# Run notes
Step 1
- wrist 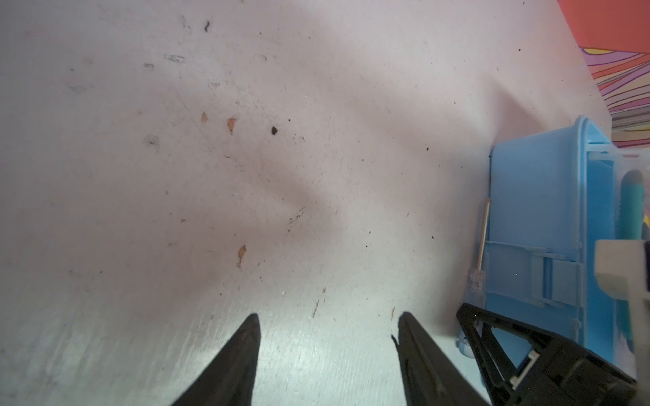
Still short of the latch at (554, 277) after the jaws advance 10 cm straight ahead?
no
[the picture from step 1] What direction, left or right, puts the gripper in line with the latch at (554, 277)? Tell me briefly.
Right, no doubt.
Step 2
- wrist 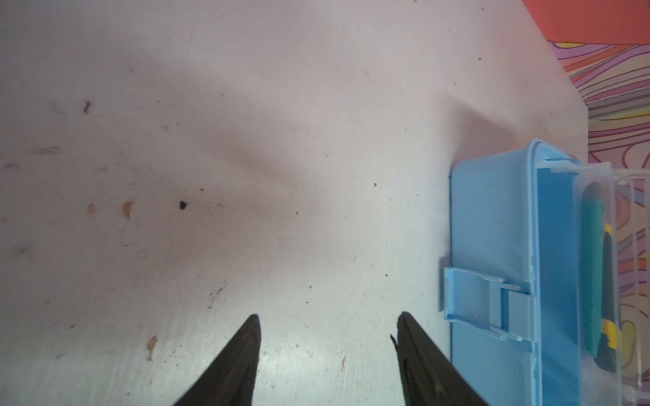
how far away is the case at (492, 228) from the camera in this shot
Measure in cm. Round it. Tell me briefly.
Estimated at 20 cm.
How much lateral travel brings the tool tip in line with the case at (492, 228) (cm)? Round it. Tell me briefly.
Should be 15 cm right.
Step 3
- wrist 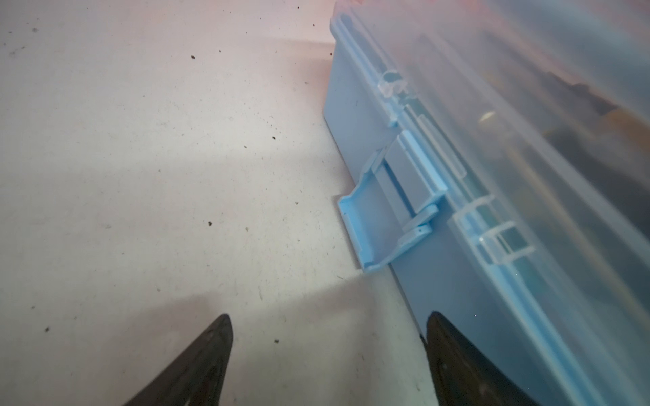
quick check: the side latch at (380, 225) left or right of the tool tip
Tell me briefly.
Right, no doubt.
